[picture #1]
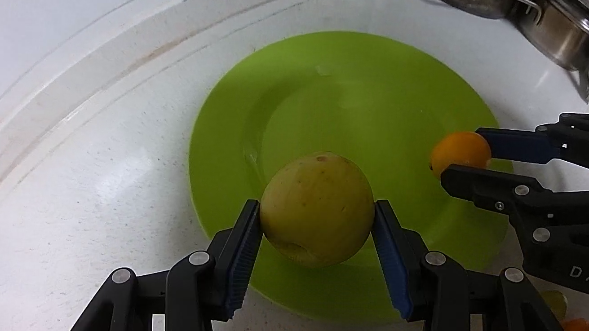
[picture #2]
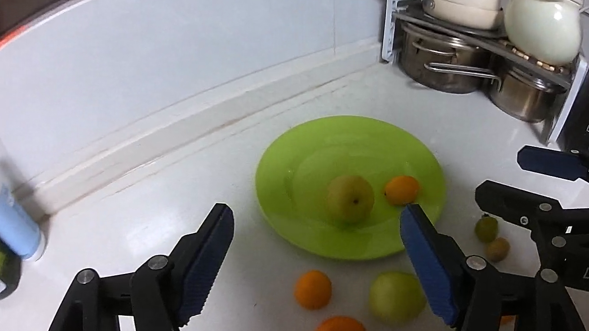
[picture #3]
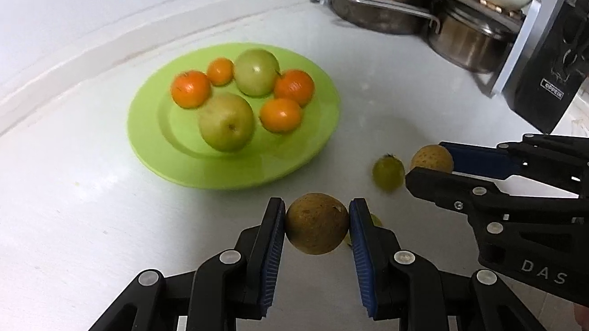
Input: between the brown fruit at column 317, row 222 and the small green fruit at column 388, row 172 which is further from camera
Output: the small green fruit
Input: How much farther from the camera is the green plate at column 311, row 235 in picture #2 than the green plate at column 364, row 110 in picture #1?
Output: 5.2 cm
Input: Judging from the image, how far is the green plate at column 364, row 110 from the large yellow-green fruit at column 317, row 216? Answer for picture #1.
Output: 12.3 cm
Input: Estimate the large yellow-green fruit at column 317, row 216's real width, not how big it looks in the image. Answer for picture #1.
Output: 4.5 cm
